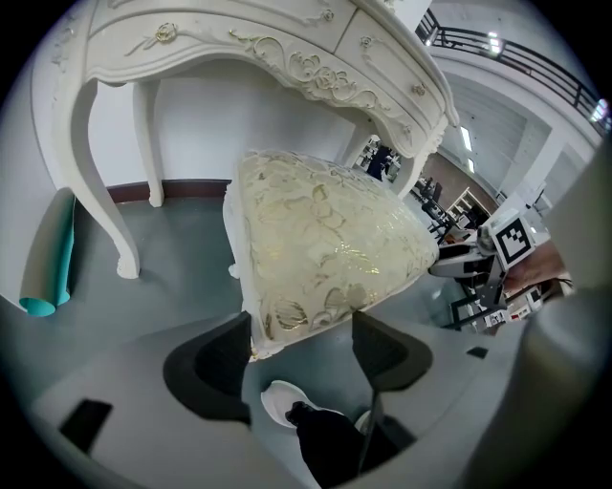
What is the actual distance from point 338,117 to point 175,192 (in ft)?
2.91

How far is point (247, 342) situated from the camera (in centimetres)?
7.0

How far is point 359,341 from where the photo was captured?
0.246ft

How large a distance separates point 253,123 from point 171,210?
538 mm

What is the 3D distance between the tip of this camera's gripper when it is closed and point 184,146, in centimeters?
76.7

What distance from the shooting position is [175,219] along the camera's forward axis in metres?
0.51

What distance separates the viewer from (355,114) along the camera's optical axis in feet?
1.57

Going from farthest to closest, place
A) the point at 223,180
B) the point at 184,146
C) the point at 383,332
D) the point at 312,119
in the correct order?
1. the point at 223,180
2. the point at 312,119
3. the point at 184,146
4. the point at 383,332

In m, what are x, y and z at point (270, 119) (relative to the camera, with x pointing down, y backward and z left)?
(-0.537, -0.494, 0.146)

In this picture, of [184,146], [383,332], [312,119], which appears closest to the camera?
[383,332]

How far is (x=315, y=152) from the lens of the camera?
694 mm

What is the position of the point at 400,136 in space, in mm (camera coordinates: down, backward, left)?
(-281, -278, -246)

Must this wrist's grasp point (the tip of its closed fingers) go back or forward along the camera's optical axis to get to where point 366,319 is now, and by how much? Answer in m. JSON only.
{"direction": "back", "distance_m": 0.038}

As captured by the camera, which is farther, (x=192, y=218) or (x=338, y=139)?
(x=338, y=139)

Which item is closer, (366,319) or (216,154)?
(366,319)

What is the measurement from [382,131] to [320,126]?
439 mm

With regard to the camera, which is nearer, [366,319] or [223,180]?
[366,319]

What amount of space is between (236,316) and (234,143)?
719 mm

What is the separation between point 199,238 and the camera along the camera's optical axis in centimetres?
51.6

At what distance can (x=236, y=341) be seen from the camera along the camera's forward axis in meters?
0.06

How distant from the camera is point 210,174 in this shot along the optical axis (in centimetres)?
58.9

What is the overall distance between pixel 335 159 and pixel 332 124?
204 millimetres

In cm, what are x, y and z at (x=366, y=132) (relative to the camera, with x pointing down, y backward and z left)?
(-53.8, -55.1, -29.6)

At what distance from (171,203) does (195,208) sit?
0.13 meters

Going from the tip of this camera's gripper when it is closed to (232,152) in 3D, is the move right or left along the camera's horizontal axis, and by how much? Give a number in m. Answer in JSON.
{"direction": "left", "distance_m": 0.332}

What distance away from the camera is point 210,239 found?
1.753 ft

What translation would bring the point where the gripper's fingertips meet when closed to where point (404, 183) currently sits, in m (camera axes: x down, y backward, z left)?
(-0.284, -0.345, -0.365)
